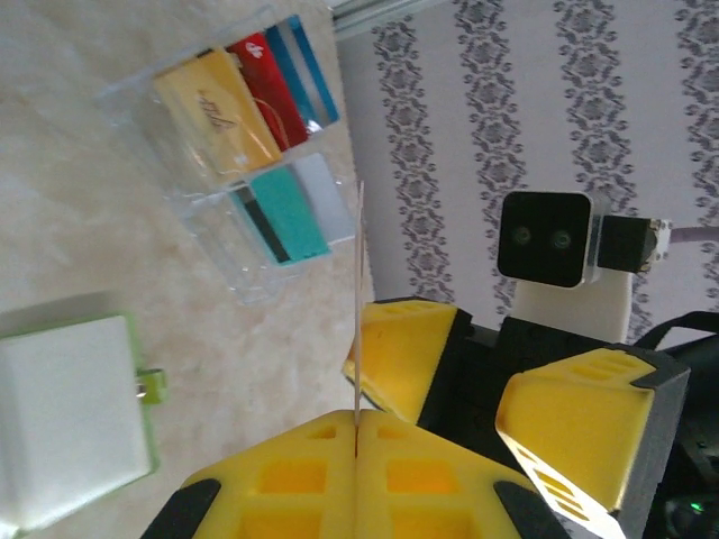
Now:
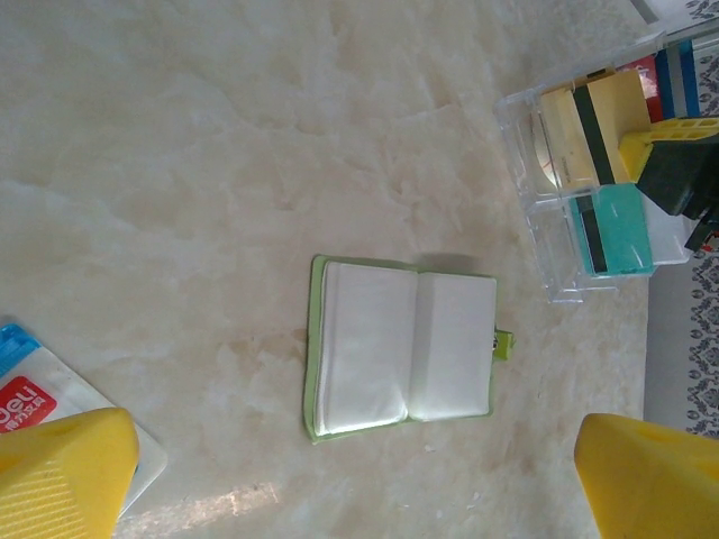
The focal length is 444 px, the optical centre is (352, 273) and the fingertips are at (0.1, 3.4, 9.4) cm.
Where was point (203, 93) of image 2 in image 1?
out of view
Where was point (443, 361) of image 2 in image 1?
[55, 444]
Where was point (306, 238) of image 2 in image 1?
out of view
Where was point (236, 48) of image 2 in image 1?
out of view
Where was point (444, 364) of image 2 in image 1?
[59, 447]
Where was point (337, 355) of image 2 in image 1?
out of view
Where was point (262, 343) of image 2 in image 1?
out of view
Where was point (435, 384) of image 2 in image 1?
[51, 477]
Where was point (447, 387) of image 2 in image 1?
[76, 471]
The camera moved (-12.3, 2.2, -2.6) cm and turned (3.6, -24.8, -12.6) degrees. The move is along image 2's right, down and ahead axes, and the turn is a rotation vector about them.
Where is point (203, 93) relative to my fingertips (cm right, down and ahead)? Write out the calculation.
Match in image 1: out of view, so can't triangulate
Depth: about 20.3 cm
Right of the camera = (x - centre x) * depth / focal length = (203 - 352) * 20.3 / 444 = -6.8 cm
Down from the camera = (y - centre y) * depth / focal length = (93 - 273) * 20.3 / 444 = -8.2 cm
From the fingertips = (right, down, depth) - fingertips = (-6.8, -8.2, 20.3) - (0.1, 3.4, 9.4) = (-6.9, -11.6, 10.9) cm
Between the fingers? no
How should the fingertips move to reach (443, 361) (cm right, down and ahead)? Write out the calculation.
Match in image 1: (55, 444)
Lens distortion: small
Corrected for the turn = (55, 444) rotated by (-3.6, 24.8, 12.6) degrees = (251, 404)
Parallax in x = 251 - 443 = -192 px
Pixels from centre = 251 - 352 = -101 px
Depth = (focal length * move right - pixels from centre * move ahead) / parallax = (444 * (-12.3) - (-101) * (-2.6)) / (-192) = (-5461.2 - 262.6) / (-192) = -5723.8 / (-192) = 29.8 cm
Right of the camera = (x - centre x) * depth / focal length = (443 - 352) * 29.8 / 444 = 6.1 cm
Down from the camera = (y - centre y) * depth / focal length = (361 - 273) * 29.8 / 444 = 5.9 cm
From the fingertips = (right, down, depth) - fingertips = (6.1, 5.9, 29.8) - (0.1, 3.4, 9.4) = (6.0, 2.5, 20.4) cm
Between the fingers? no
